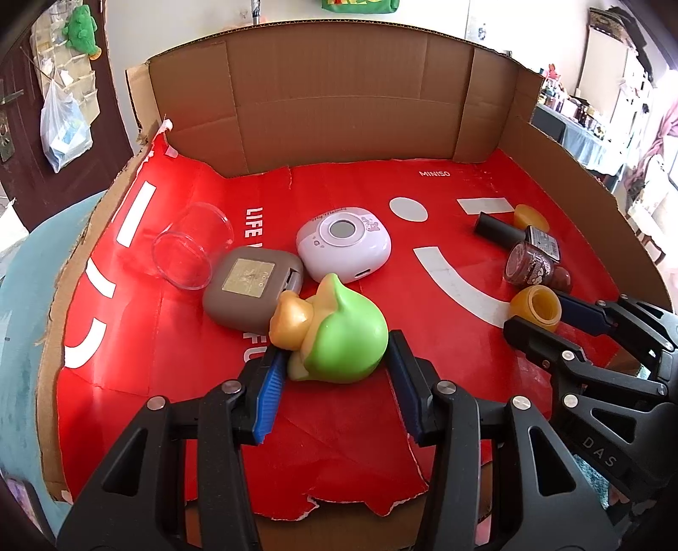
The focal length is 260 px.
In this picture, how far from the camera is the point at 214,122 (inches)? 7.0 in
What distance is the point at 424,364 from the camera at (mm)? 91 mm
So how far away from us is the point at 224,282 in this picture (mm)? 126 mm
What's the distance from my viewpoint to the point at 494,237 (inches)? 6.8 in
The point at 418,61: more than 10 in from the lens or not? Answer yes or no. no
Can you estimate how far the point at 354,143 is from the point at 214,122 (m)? 0.127 m
